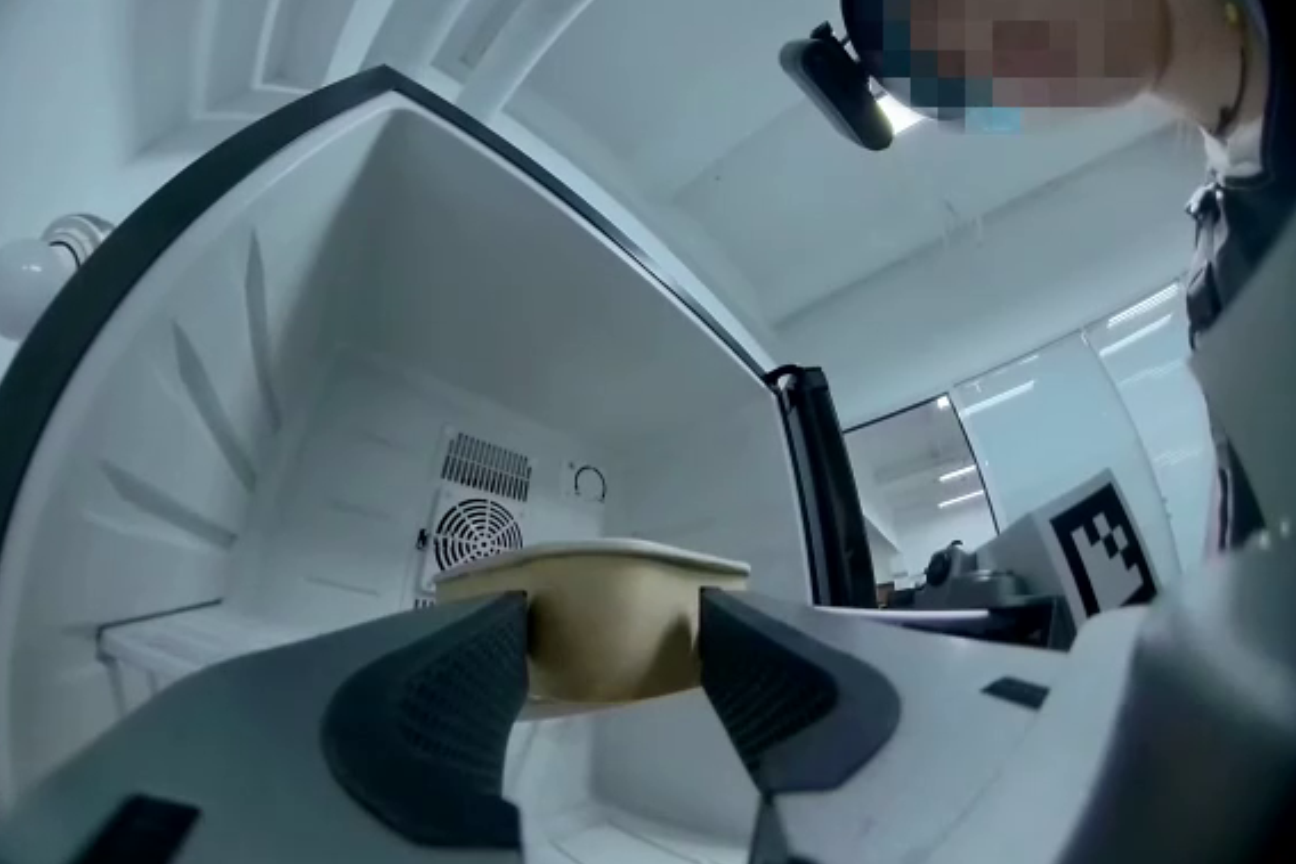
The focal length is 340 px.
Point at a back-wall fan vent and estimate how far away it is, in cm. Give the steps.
Pixel: (475, 461)
Edge pixels: (445, 454), (531, 479)
Size in the image = √((531 - 445)² + (479 - 454)²) = 90 px
Actual size ≈ 8.8 cm
Distance = focal length × actual size / size in the image = 340 × 8.8 / 90 = 33.2 cm
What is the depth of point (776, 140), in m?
1.55
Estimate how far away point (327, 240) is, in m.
0.13
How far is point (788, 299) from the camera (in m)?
2.60
